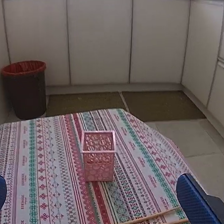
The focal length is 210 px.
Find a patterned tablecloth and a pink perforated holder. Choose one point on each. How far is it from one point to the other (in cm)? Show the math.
Patterned tablecloth: at (38, 202), depth ~ 43.8 cm
Pink perforated holder: at (98, 156), depth ~ 44.2 cm
Gap in the image plane ~ 17.3 cm
Depth gap = 44.2 - 43.8 = 0.4 cm
Total distance = sqrt(gap in the image plane**2 + depth gap**2) = sqrt(17.3**2 + 0.4**2) = 17.3 cm
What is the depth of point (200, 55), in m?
1.132
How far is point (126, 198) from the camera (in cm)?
44.6
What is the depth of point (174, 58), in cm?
134.6
